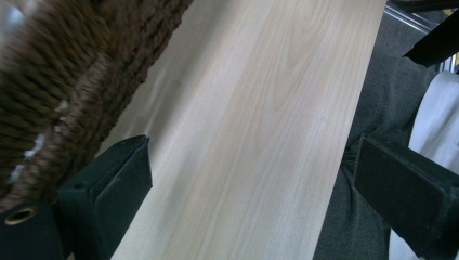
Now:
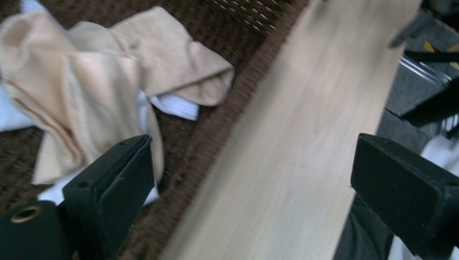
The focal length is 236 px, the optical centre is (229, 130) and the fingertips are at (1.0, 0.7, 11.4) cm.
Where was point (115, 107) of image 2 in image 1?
out of view
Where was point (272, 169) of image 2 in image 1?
[232, 115]
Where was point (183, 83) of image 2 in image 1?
out of view
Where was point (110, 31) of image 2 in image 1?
out of view
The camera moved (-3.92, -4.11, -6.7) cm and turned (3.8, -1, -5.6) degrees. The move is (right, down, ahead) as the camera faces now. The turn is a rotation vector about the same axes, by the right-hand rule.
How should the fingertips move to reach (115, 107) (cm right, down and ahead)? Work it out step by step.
Match in image 1: out of view, so can't triangulate
Depth by eye ≈ 20.0 cm
Right of the camera = (x − centre x) × depth ÷ focal length = (115 − 229) × 20.0 ÷ 236 = -9.7 cm
Down from the camera = (y − centre y) × depth ÷ focal length = (107 − 130) × 20.0 ÷ 236 = -1.9 cm
Offset = (right, down, depth) − fingertips = (-9.7, -1.9, 20.0) − (1.0, 0.7, 11.4) = (-10.7, -2.6, 8.6) cm
Would closing now pinch that exact spot? no
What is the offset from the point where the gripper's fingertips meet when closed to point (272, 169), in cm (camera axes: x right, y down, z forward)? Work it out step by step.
Match in image 1: (232, 115)
Lens distortion: small
Without the rotation = (232, 115) rotated by (-3.8, 1, 5.6) degrees = (237, 131)
Disparity in y = 131 − 169 = -38 px
Pixels from centre = 131 − 130 = 1 px
Depth = (focal length × move down − pixels from centre × move ahead) ÷ disparity = (236 × (-4.11) − 1 × (-6.7)) ÷ (-38) = (-969.96 − (-6.7)) ÷ (-38) = -963.26 ÷ (-38) = 25.3 cm
Right of the camera = (x − centre x) × depth ÷ focal length = (272 − 229) × 25.3 ÷ 236 = 4.6 cm
Down from the camera = (y − centre y) × depth ÷ focal length = (169 − 130) × 25.3 ÷ 236 = 4.2 cm
Offset = (right, down, depth) − fingertips = (4.6, 4.2, 25.3) − (1.0, 0.7, 11.4) = (3.6, 3.5, 13.9) cm
Would closing now pinch that exact spot? no
